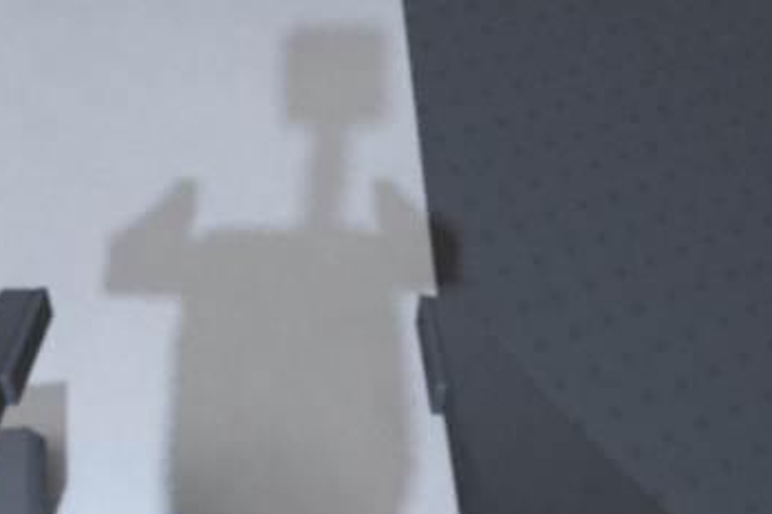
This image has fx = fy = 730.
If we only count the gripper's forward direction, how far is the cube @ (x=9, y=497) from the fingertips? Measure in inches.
1 inch
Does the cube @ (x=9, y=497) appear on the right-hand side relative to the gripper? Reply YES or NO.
NO
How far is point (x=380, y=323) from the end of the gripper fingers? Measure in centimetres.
15 centimetres
